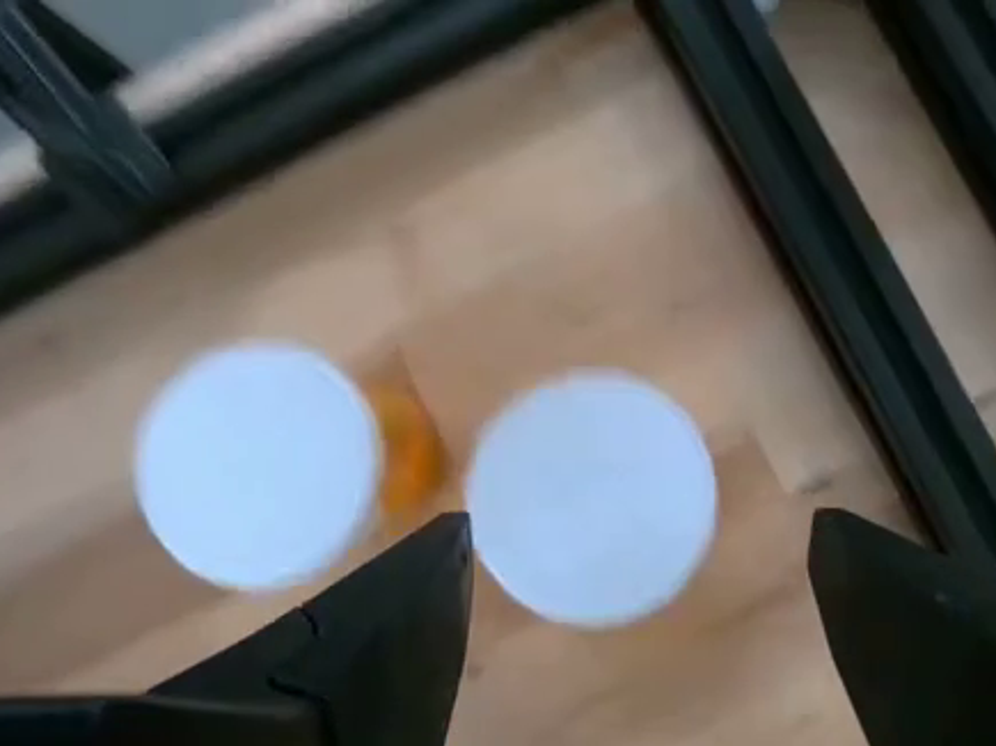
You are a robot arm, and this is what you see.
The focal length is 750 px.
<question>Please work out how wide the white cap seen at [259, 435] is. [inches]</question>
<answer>1.8 inches.</answer>
